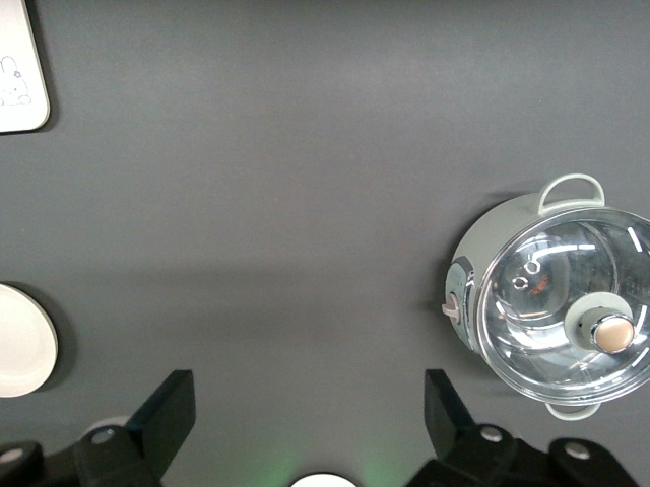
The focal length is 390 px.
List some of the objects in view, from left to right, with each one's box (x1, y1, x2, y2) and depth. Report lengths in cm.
1. white round object: [0, 284, 58, 398]; 63.5 cm
2. white electric cooking pot: [443, 173, 650, 420]; 51.0 cm

